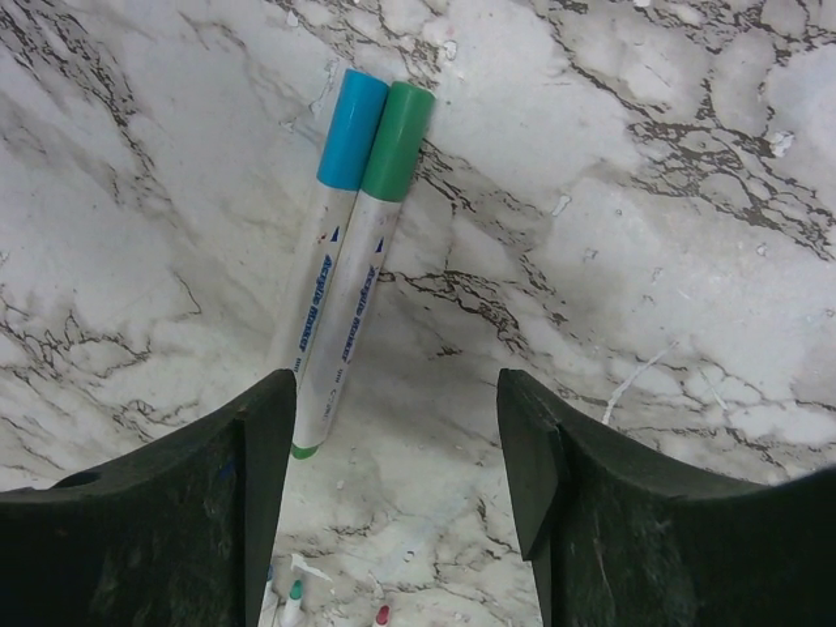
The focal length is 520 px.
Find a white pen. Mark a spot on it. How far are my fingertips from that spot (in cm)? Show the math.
Where the fingertips would meet: at (396, 379), depth ≈ 14.9 cm
White pen: at (389, 169), depth ≈ 14.1 cm
Forward = object depth - fingertip depth = 14.1 - 14.9 = -0.8 cm
Right of the fingertips ≈ -0.2 cm
Down from the fingertips ≈ -5.8 cm
Total distance = sqrt(forward^2 + right^2 + down^2) = sqrt((-0.8)^2 + (-0.2)^2 + (-5.8)^2) = 5.9 cm
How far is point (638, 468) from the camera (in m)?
0.077
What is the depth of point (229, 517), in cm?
9.4
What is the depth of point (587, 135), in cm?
14.1
